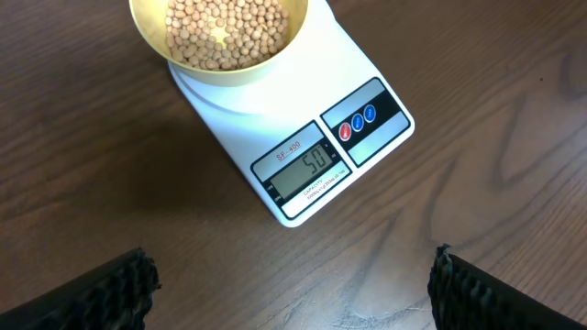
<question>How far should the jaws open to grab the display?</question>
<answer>About 0.019 m.</answer>
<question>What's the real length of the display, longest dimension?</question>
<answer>I'd put the display at 0.052 m.</answer>
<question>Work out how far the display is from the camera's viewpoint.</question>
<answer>About 0.245 m from the camera.</answer>
